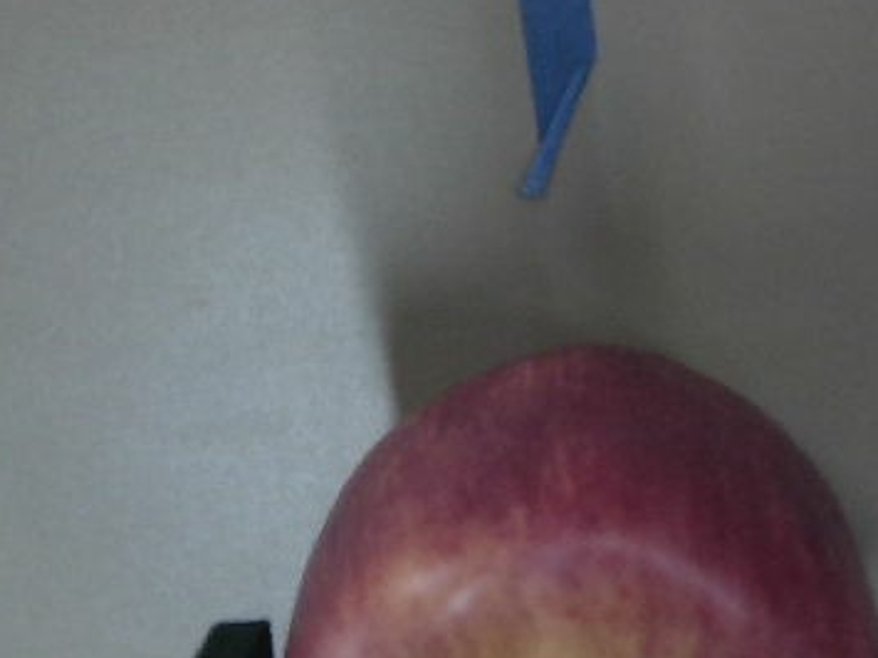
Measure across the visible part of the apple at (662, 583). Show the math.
Actual size ≈ 6.3 cm
Endpoints: (302, 583), (864, 583)
Size in pixels = 864 - 302 = 562 px
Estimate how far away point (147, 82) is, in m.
0.17
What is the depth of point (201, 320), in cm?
17.3
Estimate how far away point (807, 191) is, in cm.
16.1
